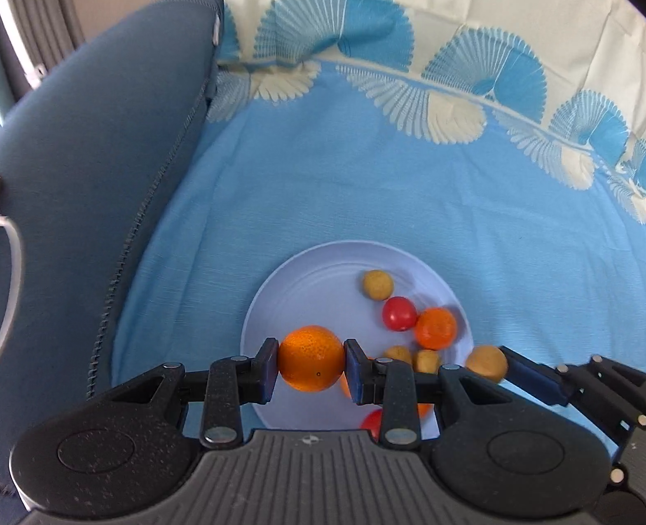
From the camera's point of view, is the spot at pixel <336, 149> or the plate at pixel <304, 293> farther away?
the spot at pixel <336, 149>

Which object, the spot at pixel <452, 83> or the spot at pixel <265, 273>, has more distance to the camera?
the spot at pixel <452, 83>

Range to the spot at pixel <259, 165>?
33.8 centimetres

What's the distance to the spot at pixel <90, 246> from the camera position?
18.8 centimetres

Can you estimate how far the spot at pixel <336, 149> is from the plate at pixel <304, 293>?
19.5 centimetres

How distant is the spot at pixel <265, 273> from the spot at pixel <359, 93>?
30.7 centimetres

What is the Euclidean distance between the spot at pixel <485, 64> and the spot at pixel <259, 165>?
44.5 centimetres

